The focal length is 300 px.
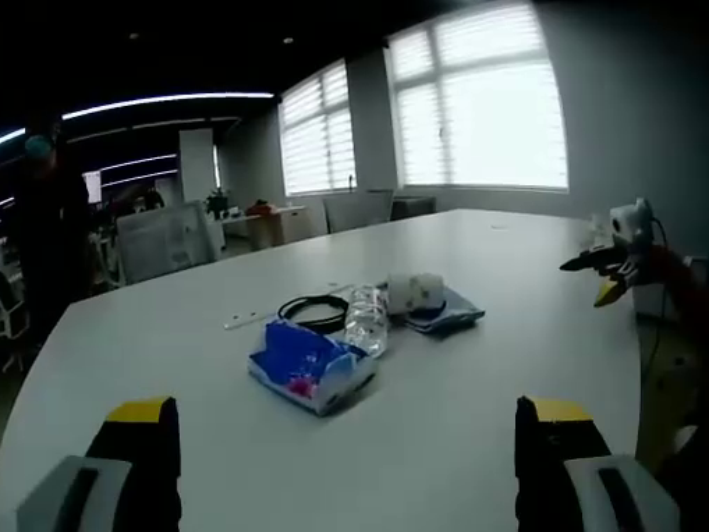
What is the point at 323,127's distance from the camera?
366.2 cm

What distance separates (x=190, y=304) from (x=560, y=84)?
2578 mm

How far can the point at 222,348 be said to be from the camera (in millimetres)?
407

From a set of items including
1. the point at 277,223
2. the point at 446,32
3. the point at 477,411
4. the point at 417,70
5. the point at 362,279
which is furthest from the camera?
the point at 277,223

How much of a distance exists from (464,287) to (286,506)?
0.51 meters

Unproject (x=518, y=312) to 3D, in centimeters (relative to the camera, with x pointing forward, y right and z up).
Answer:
(42.9, 27.2, -7.8)

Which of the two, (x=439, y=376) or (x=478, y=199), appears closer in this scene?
(x=439, y=376)

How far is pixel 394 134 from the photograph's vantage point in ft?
9.08

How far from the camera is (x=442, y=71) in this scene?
223.5 cm

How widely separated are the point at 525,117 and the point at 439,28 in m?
1.27

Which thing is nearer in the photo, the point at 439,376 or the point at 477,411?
the point at 477,411

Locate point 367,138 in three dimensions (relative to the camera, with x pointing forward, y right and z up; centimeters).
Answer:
(305.7, 14.0, 141.5)

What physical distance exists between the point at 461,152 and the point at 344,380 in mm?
2556

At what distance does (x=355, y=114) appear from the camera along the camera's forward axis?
3089 mm

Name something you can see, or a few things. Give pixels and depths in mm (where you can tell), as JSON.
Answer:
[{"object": "white paper cup", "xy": [417, 293], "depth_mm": 426}, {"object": "white table", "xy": [471, 468], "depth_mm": 185}, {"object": "clear plastic bottle", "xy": [367, 321]}, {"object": "blue pouch", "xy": [452, 318], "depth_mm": 404}, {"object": "thin white stick", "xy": [250, 321], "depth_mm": 499}, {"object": "coiled black cable", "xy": [315, 312]}]

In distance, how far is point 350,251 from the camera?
37.85 inches

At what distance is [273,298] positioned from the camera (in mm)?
601

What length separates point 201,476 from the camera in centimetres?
18.4
